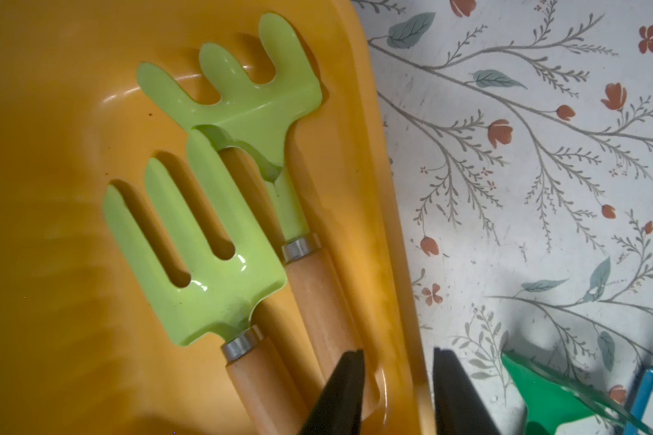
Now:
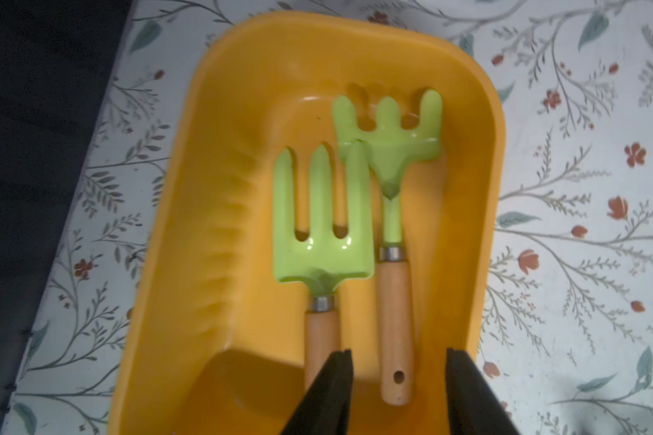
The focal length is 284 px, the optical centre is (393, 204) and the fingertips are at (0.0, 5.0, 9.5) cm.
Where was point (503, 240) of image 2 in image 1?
[476, 100]
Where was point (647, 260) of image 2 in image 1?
[632, 163]
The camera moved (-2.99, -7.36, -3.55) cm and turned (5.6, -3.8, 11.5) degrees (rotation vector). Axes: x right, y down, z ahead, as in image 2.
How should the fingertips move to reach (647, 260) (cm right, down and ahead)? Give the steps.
Same point in image 1: (632, 163)
Lens distortion: small
With the camera's turn undone = (632, 163) rotated by (-5.6, 3.8, -11.5) degrees = (650, 139)
Parallax in y = 139 - 260 = -121 px
Pixels from centre = 139 - 204 = -65 px
Depth = (focal length * move down - pixels from centre * move ahead) / parallax = (284 * (-7.36) - (-65) * (-3.55)) / (-121) = (-2090.24 - 230.75) / (-121) = -2320.99 / (-121) = 19.2 cm
Right of the camera: about 17.2 cm
Down from the camera: about 3.5 cm
Offset = (right, down, depth) - fingertips = (17.2, 3.5, 19.2) - (0.0, 5.0, 9.5) = (17.2, -1.5, 9.7) cm
Is that point where the fingertips would close? no
